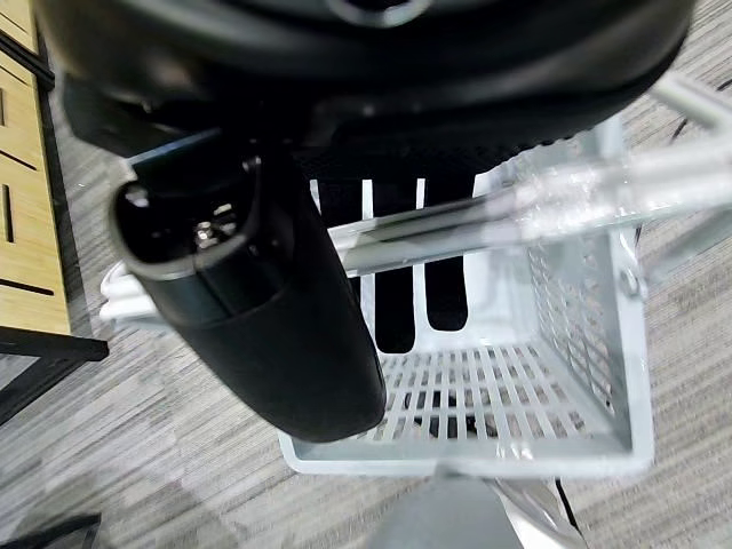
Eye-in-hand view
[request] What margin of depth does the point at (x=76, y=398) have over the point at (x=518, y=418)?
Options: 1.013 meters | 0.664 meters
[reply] 0.664 meters
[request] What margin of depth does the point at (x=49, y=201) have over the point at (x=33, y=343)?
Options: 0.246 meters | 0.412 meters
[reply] 0.246 meters
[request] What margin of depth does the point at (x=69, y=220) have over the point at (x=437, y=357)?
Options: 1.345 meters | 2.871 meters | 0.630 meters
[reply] 0.630 meters
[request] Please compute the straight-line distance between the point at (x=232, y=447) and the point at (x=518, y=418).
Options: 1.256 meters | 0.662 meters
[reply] 0.662 meters
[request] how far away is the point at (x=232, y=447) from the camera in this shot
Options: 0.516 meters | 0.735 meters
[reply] 0.735 meters
